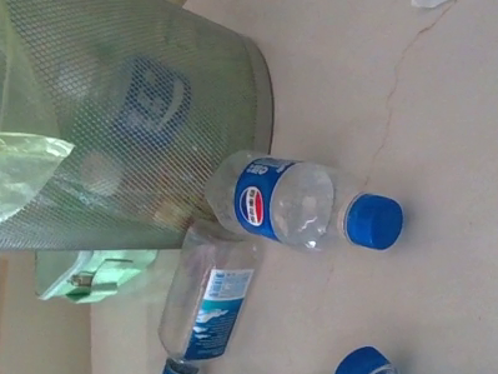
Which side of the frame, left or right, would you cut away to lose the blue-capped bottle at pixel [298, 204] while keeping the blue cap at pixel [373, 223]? left
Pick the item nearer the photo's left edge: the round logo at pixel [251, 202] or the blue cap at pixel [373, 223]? the round logo
